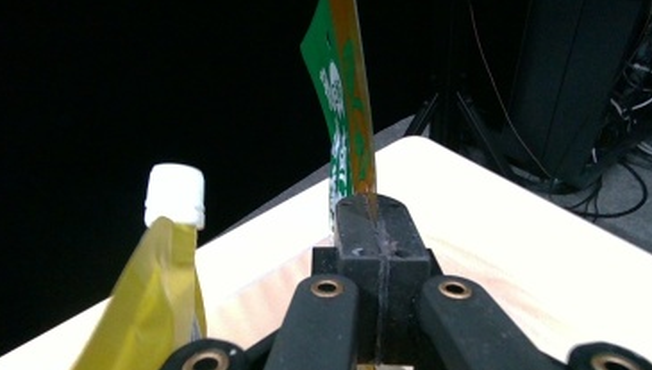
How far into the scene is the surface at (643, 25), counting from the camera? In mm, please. Depth: 1029mm.
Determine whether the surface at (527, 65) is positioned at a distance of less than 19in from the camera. No
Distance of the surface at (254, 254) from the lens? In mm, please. The camera is 373mm from the surface at (254, 254).
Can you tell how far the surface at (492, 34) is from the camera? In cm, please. Roughly 116.5cm.
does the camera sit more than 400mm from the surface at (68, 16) Yes
